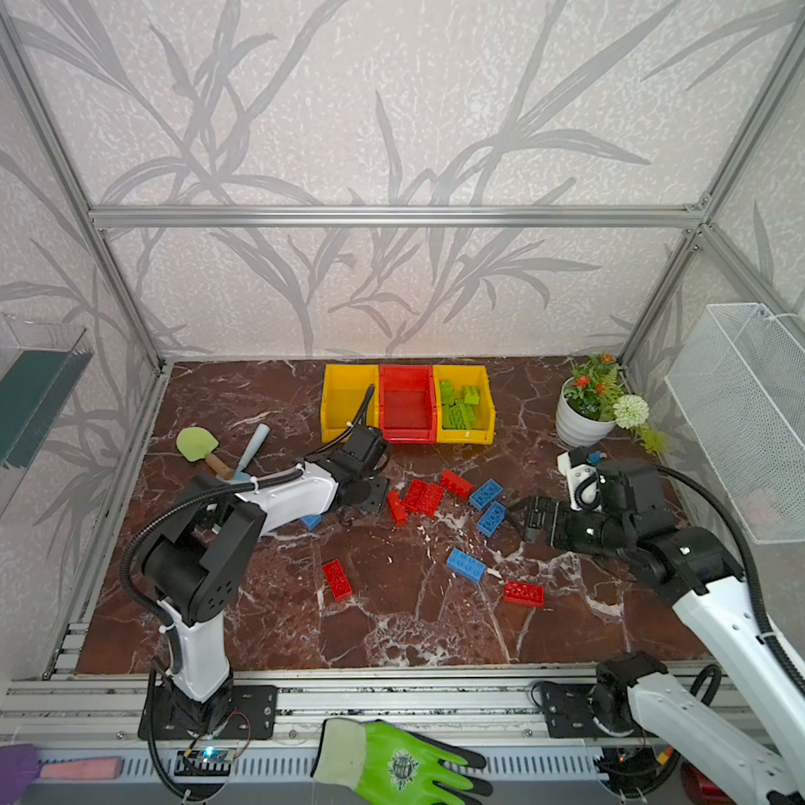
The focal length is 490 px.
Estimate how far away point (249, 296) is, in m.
1.129
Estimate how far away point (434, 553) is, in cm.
91.5
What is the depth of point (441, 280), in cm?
110.6
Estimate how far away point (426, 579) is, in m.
0.885
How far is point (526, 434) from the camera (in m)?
1.094
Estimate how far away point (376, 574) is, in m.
0.895
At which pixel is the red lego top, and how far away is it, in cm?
(452, 481), 98.6 cm
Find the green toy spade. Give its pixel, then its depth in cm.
(194, 443), 107.2 cm
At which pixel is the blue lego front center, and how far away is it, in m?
(465, 565), 0.886 m
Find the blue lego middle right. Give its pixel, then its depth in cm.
(490, 522), 93.4 cm
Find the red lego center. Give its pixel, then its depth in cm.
(422, 497), 96.8 cm
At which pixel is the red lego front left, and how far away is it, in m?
(335, 573), 0.873 m
